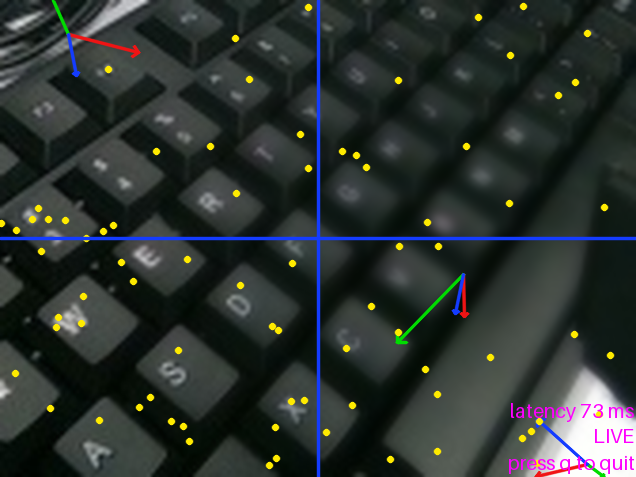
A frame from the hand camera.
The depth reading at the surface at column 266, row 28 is 0.20 meters.
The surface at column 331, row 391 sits 0.15 meters from the camera.
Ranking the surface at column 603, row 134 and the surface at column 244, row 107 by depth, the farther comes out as the surface at column 603, row 134.
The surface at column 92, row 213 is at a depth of 0.16 meters.
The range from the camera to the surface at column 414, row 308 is 0.17 meters.
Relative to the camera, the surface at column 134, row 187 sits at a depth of 0.16 meters.
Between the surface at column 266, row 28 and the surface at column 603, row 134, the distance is 0.09 meters.
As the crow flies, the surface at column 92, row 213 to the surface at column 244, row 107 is 0.04 meters.
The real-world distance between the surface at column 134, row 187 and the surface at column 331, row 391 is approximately 0.05 meters.
